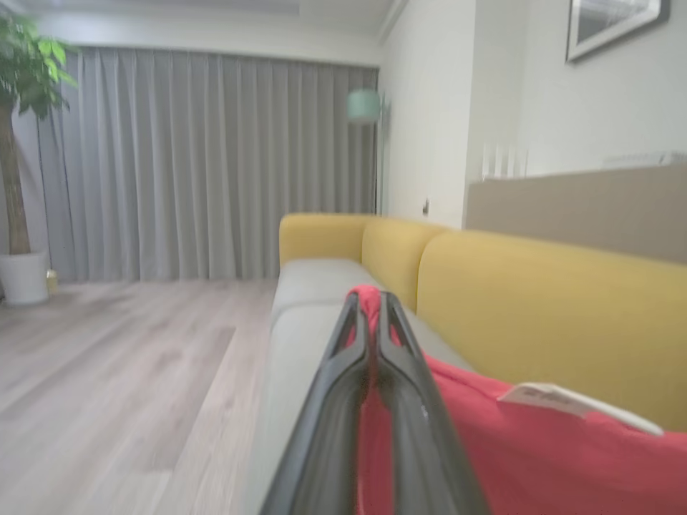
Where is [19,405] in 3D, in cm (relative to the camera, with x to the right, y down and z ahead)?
(-124.5, 57.1, 134.6)

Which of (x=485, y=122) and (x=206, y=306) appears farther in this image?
(x=206, y=306)

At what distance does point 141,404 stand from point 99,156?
9.365 ft

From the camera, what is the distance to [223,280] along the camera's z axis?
3598 millimetres

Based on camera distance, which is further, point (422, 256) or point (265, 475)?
point (422, 256)

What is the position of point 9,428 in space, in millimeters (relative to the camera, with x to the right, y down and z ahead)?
(-1159, 592, 1204)

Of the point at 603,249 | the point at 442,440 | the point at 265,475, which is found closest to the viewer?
the point at 442,440

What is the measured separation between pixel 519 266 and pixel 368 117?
8.263 feet

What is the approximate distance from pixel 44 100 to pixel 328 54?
2.306 meters

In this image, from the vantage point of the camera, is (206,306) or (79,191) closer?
(206,306)

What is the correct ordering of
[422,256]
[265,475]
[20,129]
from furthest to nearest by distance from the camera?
[20,129] → [422,256] → [265,475]

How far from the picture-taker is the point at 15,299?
8.607 ft

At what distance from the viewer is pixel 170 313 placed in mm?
2509

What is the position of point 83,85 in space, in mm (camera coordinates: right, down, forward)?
(-2319, -1538, 3251)

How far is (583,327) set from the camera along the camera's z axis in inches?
24.31

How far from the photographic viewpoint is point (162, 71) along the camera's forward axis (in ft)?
10.913

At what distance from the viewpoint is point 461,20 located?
1.779m

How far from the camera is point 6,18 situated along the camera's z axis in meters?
2.417

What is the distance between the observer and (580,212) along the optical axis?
1010mm

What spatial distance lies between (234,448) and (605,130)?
171.3cm

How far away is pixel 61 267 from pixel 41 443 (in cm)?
285.1

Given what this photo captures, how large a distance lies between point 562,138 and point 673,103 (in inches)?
18.82

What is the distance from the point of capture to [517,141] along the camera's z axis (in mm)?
1740
